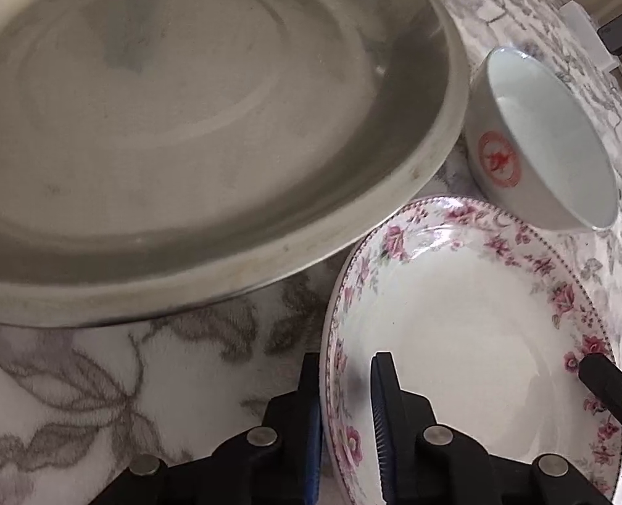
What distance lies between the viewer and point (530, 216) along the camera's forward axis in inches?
6.50

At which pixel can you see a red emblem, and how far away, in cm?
(499, 159), 15.5 cm

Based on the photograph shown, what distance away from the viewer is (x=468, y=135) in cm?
17.1

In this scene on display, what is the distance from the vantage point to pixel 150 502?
0.06 meters

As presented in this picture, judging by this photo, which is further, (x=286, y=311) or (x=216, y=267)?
(x=286, y=311)

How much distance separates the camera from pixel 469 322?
0.17 metres

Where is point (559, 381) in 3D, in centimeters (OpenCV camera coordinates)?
(13.9, 7.3, 17.1)

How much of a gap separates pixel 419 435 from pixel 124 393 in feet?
0.32

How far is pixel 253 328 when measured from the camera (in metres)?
0.14

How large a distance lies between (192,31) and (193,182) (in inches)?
3.08

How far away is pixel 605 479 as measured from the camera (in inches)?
4.90

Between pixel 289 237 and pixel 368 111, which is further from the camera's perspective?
pixel 368 111

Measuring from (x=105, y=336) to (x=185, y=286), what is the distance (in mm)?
75

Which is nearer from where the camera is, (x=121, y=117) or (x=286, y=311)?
(x=121, y=117)

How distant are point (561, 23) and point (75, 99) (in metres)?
0.56

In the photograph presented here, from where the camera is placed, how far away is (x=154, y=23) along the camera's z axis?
0.13m

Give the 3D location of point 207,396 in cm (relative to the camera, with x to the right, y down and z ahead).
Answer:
(-3.8, 5.1, 12.5)

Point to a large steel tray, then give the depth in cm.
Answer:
(160, 108), 12.3 cm

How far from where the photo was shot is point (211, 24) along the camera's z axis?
0.466 feet
